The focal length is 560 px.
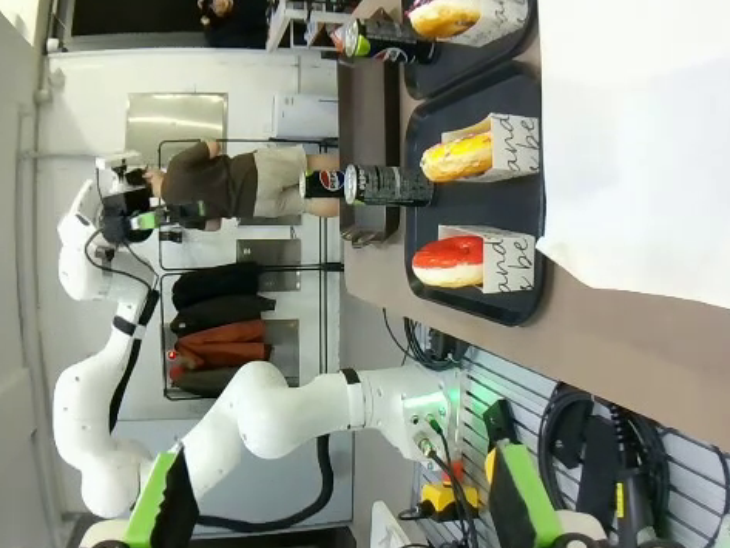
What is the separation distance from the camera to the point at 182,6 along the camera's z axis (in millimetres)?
3796

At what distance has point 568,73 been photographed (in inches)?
15.62

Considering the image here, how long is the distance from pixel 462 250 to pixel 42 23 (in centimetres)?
407.1

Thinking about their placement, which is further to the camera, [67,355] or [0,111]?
[67,355]

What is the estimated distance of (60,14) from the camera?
11.623ft

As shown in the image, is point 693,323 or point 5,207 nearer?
point 693,323

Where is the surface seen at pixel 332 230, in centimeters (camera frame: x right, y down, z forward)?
(-24.7, -33.4, 429.0)

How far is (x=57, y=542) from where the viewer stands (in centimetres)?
351.4

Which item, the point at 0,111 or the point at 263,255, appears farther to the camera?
the point at 263,255

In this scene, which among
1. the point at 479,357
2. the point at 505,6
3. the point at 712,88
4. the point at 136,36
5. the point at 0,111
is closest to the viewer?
the point at 712,88

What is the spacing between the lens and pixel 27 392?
10.835ft

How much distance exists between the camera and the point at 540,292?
50.8 centimetres

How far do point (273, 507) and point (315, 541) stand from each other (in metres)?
0.63

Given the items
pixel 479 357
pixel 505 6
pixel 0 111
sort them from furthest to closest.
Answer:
pixel 0 111 > pixel 479 357 > pixel 505 6

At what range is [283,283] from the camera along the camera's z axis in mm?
4251

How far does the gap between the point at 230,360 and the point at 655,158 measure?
12.886ft

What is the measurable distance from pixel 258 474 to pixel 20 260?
7.471 feet

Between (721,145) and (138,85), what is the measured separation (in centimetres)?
405.9

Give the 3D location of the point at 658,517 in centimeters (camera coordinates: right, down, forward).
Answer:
(32.0, 25.6, 50.4)

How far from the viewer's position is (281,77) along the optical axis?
3.92 meters

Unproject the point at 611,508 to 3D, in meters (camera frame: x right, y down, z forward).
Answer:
(0.300, 0.275, 0.584)

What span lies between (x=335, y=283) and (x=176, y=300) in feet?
4.04

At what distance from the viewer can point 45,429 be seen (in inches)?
140.59
